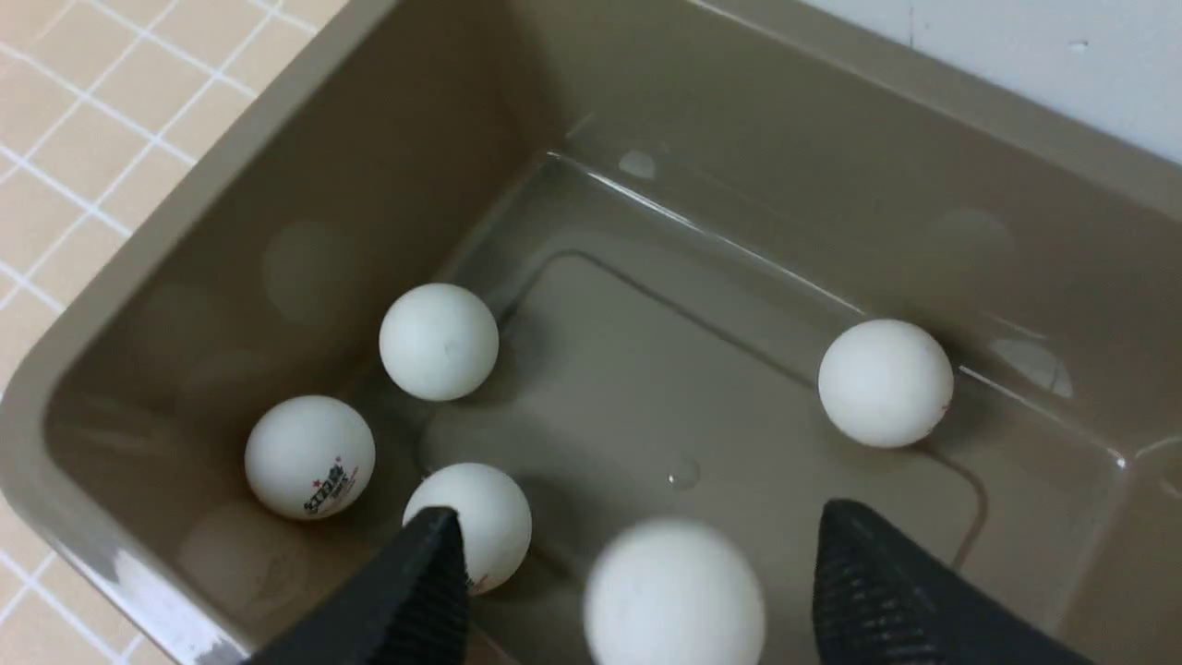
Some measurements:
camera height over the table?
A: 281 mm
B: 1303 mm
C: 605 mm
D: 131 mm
A: 281 mm
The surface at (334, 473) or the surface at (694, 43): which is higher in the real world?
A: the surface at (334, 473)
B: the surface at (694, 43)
B: the surface at (694, 43)
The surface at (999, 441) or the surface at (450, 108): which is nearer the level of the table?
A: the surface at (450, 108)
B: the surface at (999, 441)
B: the surface at (999, 441)
